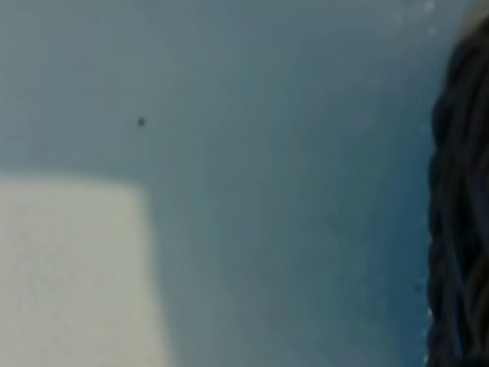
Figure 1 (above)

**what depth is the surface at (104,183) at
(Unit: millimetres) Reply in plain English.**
Its depth is about 113 mm.

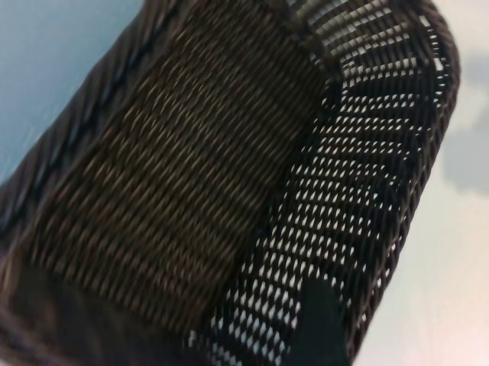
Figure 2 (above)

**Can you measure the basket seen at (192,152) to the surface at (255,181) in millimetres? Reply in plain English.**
The distance is about 61 mm.

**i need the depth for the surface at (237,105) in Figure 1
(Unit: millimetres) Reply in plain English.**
Estimated at 111 mm.

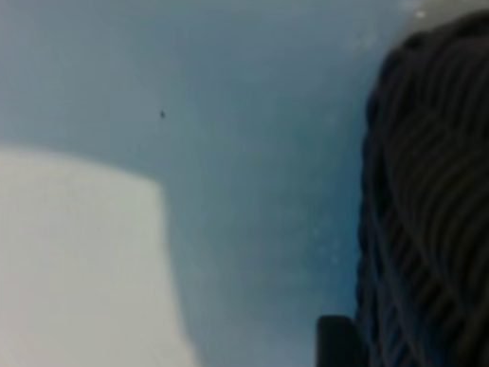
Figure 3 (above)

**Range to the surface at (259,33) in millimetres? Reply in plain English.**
The surface at (259,33) sits about 114 mm away.

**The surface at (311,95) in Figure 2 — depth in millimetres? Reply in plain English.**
354 mm or so.

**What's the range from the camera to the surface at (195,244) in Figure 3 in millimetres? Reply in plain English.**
137 mm or so.

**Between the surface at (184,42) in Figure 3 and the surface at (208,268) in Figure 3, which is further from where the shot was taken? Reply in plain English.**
That's the surface at (208,268) in Figure 3.

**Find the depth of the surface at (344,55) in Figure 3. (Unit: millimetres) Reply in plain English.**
About 121 mm.

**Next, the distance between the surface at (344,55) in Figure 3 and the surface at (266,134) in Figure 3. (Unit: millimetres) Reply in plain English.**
approx 27 mm

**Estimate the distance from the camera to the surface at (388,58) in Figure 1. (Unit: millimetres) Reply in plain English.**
Roughly 112 mm from the viewpoint.

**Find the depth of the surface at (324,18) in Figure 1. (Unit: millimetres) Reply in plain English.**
Somewhere near 107 mm.

